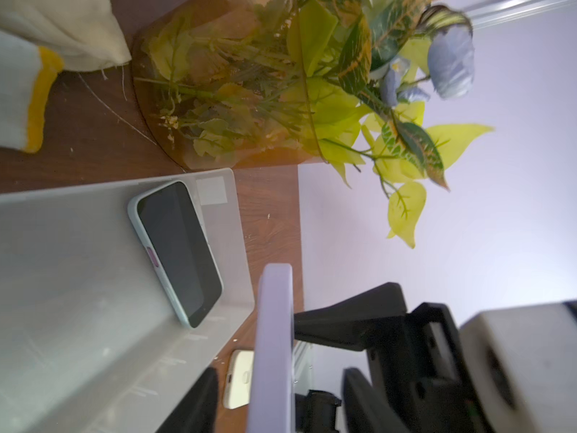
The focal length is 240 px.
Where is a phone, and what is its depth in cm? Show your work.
Pixel: (163, 214)
Edge pixels: (153, 189), (205, 316)
Size in pixels = √((205 - 153)² + (316 - 189)²) = 137 px
True size ≈ 15.6 cm
Depth = focal length × true size / size in pixels = 240 × 15.6 / 137 = 27.3 cm
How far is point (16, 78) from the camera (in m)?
0.139
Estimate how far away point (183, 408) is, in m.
0.068
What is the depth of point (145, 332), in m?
0.239
